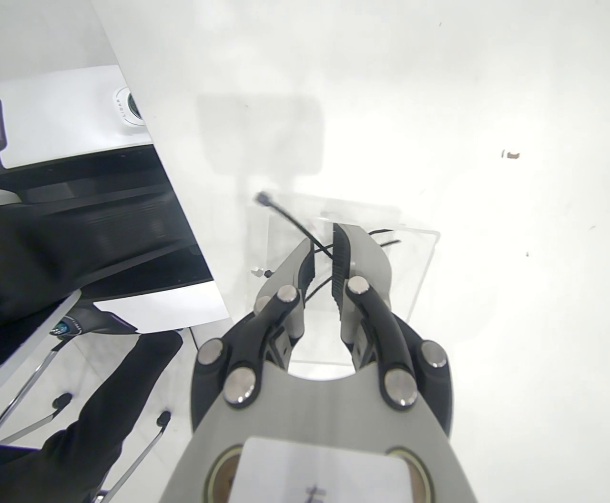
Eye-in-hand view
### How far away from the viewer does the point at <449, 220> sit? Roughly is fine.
Approx. 0.15m.

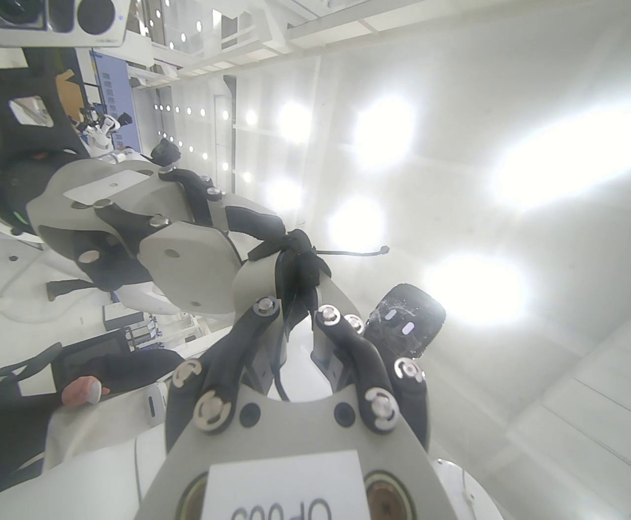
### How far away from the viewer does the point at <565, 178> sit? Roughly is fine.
Approx. 2.70m.

